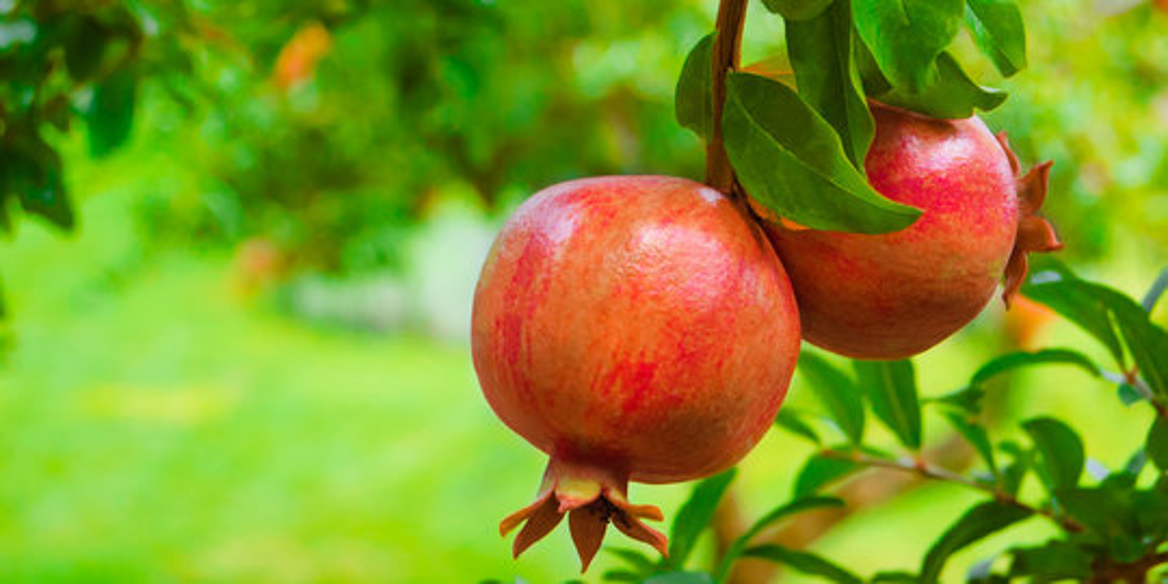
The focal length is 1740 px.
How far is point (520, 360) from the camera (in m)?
0.430
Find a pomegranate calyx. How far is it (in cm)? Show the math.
Position in the image: (1028, 221)
Opposite edges: (1004, 133), (1006, 308)
Size in pixels = √((1006 − 1004)² + (308 − 133)²) = 175 px
Actual size ≈ 4.9 cm
Distance from the camera = focal length × actual size / size in pixels = 1740 × 4.9 / 175 = 48.7 cm
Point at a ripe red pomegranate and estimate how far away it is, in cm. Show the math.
Position in the image: (632, 342)
Opposite edges: (585, 567), (671, 178)
Size in pixels = √((671 − 585)² + (567 − 178)²) = 398 px
Actual size ≈ 9.8 cm
Distance from the camera = focal length × actual size / size in pixels = 1740 × 9.8 / 398 = 42.8 cm
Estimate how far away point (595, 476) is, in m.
0.434
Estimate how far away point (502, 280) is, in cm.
44.1
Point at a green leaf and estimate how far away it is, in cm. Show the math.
Position in the image: (801, 163)
Opposite edges: (727, 96), (885, 232)
Size in pixels = √((885 − 727)² + (232 − 96)²) = 208 px
Actual size ≈ 5.3 cm
Distance from the camera = focal length × actual size / size in pixels = 1740 × 5.3 / 208 = 44.3 cm
